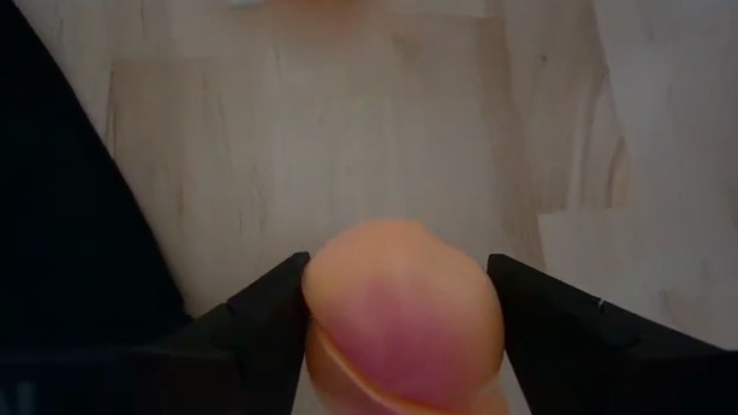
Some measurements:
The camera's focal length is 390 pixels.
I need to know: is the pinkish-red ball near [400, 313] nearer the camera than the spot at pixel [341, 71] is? yes
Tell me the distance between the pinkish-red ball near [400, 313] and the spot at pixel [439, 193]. roughly 0.064 meters
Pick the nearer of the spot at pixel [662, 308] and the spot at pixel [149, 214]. the spot at pixel [149, 214]
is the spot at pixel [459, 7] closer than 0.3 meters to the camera yes
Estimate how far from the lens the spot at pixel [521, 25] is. roughly 0.161 meters
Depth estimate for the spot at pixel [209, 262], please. roughly 0.118 meters
